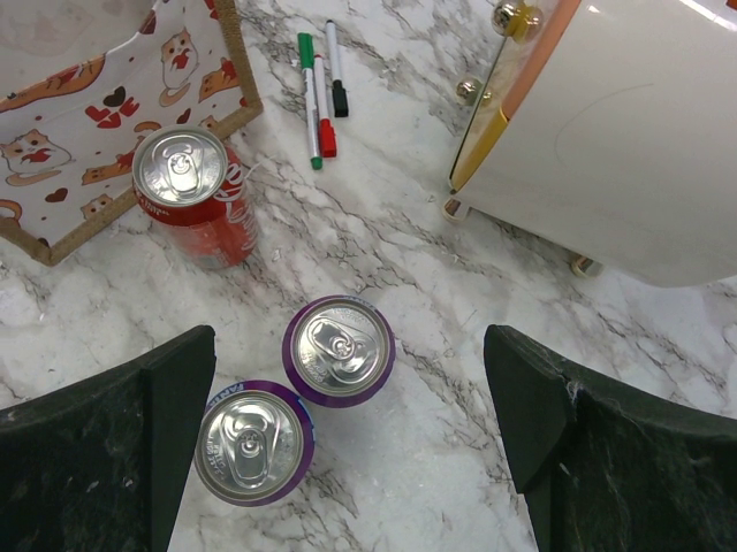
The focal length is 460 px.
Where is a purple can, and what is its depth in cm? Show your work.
Position in the image: (339, 351)
Opposite edges: (285, 369), (391, 334)
Size in pixels = √((391 - 285)² + (369 - 334)²) = 112 px
Physical size ≈ 6.2 cm
Distance = focal length · physical size / size in pixels = 460 · 6.2 / 112 = 25.5 cm
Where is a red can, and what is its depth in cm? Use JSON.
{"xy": [188, 177], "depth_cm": 26.3}
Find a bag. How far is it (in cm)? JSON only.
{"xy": [73, 129], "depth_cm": 26.8}
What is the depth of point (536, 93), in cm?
20.9
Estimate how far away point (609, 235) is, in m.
0.279
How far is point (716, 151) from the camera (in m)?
0.205
